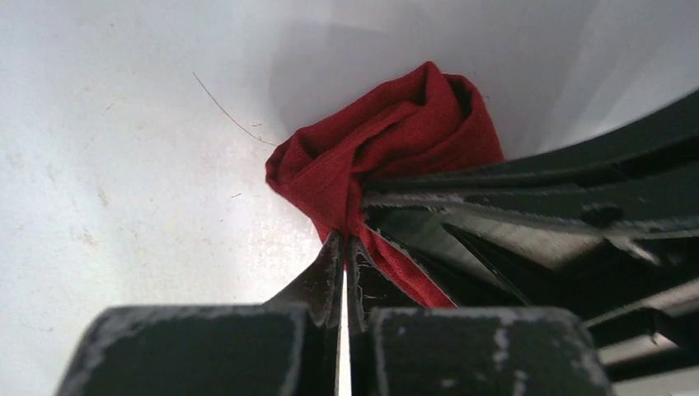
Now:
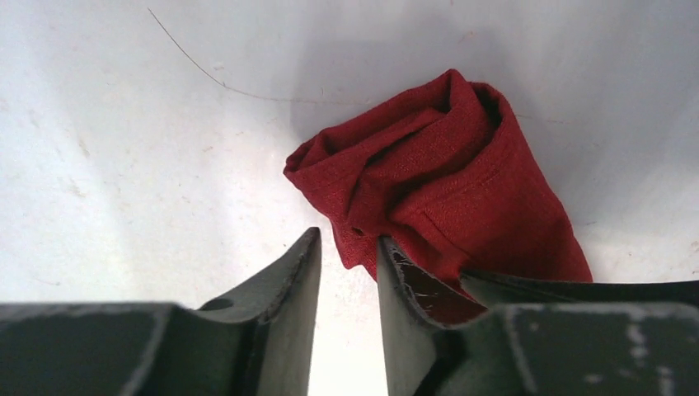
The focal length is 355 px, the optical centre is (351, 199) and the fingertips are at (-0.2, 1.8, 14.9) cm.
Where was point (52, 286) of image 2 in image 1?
[44, 332]
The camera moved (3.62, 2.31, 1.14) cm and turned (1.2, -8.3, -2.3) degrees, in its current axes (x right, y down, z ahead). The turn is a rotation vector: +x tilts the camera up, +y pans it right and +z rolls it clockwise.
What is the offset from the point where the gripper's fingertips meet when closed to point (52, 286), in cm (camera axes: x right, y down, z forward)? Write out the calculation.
Same point in image 1: (44, 332)
Lens distortion: small
Without the rotation = (44, 332) rotated by (-1.2, 8.3, 2.3) degrees = (118, 316)
Shift in x = 118 − 52 = 66 px
Pixels from centre = 118 − 351 = -233 px
Depth = (focal length × move right − pixels from centre × move ahead) / shift = (355 × 3.62 − (-233) × 1.14) / 66 = (1285.1 − (-265.62)) / 66 = 1550.72 / 66 = 23.5 cm
Right of the camera ≈ -20.0 cm
Down from the camera ≈ 5.9 cm
From the fingertips = (right, down, depth) − fingertips = (-20.0, 5.9, 23.5) − (-0.2, 1.8, 14.9) = (-19.8, 4.1, 8.6) cm
If I closed now, would that point be between the fingertips? no
